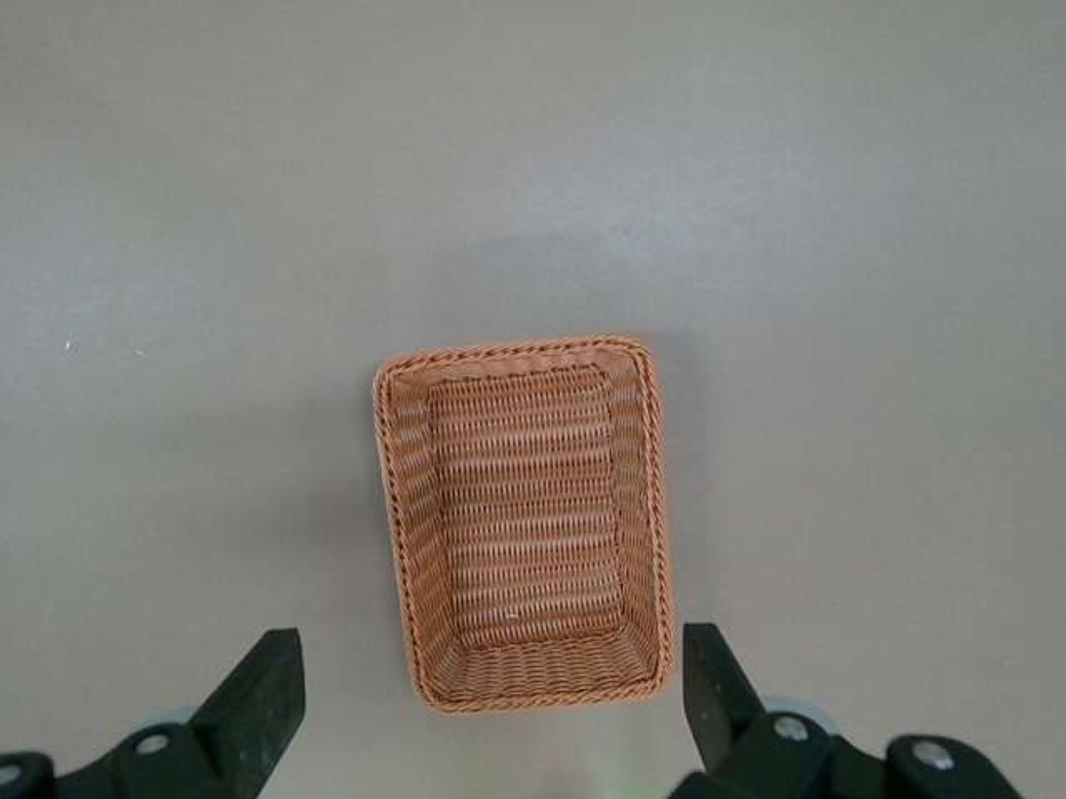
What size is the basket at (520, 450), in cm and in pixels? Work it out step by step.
Actual size ≈ 32.7 cm
Opposite edges: (512, 344), (543, 706)
Size in pixels = sqrt((543 - 512)^2 + (706 - 344)^2) = 363 px
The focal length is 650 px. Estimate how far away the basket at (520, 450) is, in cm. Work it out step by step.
Depth = focal length * actual size / size in pixels = 650 * 32.7 / 363 = 58.6 cm
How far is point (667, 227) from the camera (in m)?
0.575
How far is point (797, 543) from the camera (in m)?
0.622
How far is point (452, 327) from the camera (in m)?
0.592
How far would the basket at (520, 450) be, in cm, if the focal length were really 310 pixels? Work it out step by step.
Depth = focal length * actual size / size in pixels = 310 * 32.7 / 363 = 27.9 cm
